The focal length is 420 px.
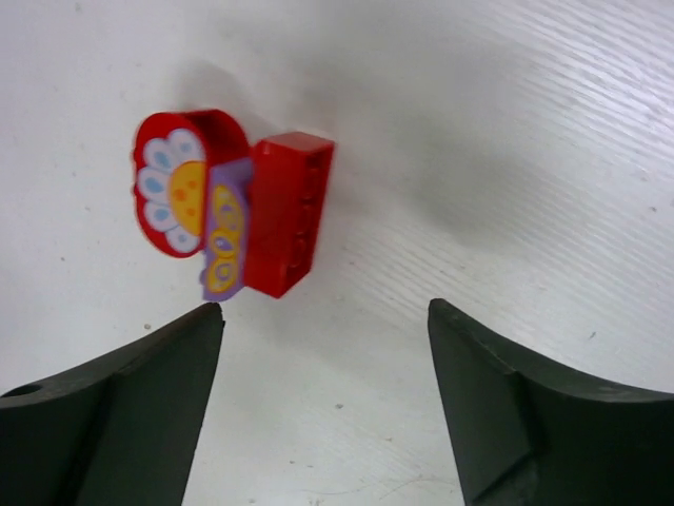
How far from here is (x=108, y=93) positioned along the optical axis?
20.5 cm

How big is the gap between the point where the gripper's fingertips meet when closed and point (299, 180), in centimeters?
4.8

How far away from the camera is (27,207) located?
0.841 ft

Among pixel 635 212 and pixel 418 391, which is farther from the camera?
pixel 418 391

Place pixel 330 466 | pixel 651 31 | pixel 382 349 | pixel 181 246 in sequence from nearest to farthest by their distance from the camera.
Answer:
pixel 651 31
pixel 181 246
pixel 382 349
pixel 330 466

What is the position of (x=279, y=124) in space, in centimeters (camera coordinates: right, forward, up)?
(-2.6, 18.2, 5.7)

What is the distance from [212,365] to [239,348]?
0.107 meters

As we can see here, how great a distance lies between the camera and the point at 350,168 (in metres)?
0.179

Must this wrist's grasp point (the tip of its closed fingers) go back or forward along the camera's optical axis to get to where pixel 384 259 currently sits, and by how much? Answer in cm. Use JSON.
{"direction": "forward", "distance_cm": 4.1}

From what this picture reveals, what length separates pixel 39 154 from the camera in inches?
9.31

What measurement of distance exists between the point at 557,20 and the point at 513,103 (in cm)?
2.8

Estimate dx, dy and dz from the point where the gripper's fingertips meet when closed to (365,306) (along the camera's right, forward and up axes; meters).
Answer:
(0.018, 0.054, -0.005)

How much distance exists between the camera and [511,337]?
0.184m

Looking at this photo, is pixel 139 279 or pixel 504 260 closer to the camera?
pixel 504 260

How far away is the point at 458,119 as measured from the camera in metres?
0.158

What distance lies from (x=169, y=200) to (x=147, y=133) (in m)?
0.029

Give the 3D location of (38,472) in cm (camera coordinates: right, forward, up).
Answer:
(-4.4, 6.1, -3.2)

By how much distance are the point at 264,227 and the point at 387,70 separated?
7.7cm

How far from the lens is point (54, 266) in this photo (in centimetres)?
27.0

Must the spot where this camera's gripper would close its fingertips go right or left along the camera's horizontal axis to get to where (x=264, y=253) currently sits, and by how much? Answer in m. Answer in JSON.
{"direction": "left", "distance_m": 0.025}

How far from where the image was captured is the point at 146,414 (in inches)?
3.61

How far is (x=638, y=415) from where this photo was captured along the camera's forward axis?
1.81 inches

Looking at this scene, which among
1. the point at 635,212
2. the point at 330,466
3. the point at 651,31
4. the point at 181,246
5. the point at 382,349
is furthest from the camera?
the point at 330,466

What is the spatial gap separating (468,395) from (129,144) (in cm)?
20.0

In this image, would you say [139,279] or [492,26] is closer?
[492,26]

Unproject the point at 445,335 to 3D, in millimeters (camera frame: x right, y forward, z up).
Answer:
(32, 126, -24)

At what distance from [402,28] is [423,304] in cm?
11.4
